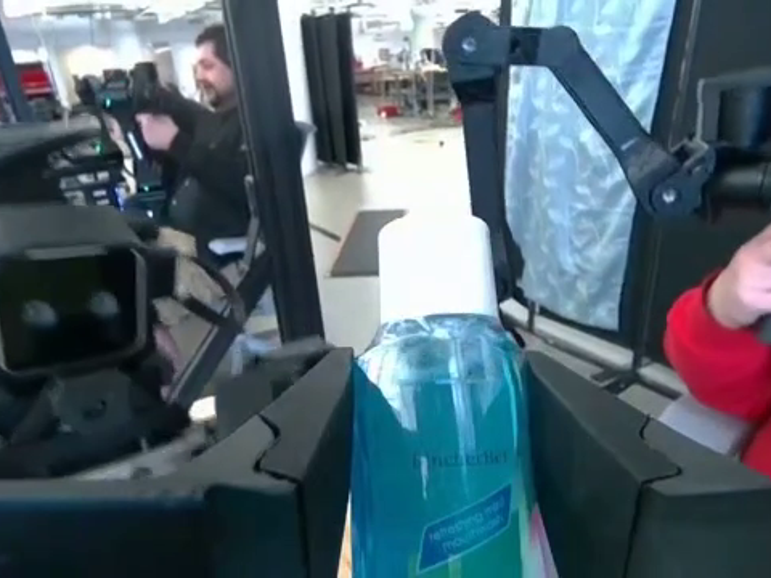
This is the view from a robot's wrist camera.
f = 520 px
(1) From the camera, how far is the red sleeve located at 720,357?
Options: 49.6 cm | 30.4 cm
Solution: 49.6 cm
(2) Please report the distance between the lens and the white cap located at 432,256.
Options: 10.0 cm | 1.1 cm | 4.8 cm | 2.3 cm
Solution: 10.0 cm
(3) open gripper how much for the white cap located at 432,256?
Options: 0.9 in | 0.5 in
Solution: 0.9 in
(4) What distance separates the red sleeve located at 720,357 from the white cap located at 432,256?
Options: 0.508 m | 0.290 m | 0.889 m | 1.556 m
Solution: 0.508 m
